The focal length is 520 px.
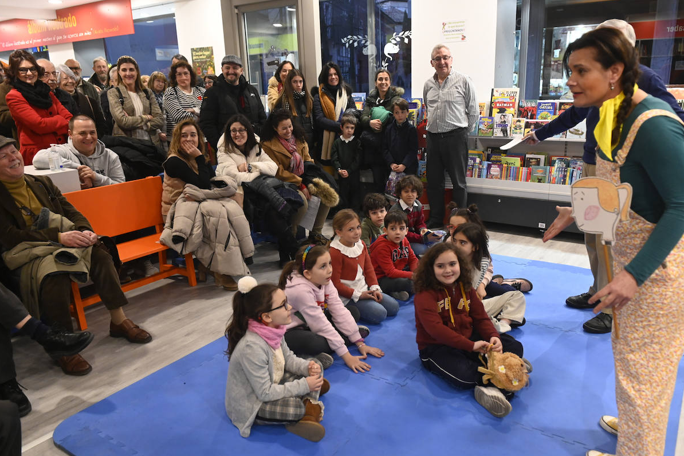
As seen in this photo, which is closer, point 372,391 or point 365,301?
point 372,391

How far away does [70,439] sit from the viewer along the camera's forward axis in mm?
2445

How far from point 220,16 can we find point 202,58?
2.90 feet

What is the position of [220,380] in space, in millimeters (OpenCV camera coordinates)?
(-682, 852, 2909)

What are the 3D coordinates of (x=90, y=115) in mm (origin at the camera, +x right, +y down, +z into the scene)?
(-2638, -1175, 5547)

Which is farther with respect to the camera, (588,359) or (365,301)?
(365,301)

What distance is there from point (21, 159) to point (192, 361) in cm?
166

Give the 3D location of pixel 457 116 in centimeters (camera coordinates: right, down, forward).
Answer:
(119, -115, 533)

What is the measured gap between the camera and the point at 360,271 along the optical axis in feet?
11.6

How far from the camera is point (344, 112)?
19.7ft

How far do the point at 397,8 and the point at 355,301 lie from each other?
19.1 ft

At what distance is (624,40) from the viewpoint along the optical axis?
1596 mm

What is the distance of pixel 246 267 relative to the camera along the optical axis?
173 inches

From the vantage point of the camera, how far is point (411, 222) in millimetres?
4547

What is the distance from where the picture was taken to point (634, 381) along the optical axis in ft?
5.94

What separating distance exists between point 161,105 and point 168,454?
442 centimetres

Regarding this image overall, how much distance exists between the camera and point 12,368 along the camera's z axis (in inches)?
108

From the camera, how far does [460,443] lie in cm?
228

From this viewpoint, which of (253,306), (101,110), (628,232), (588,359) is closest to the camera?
(628,232)

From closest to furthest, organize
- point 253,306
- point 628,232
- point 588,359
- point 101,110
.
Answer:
1. point 628,232
2. point 253,306
3. point 588,359
4. point 101,110

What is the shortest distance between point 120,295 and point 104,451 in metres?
1.27

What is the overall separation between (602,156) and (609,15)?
5.33 m
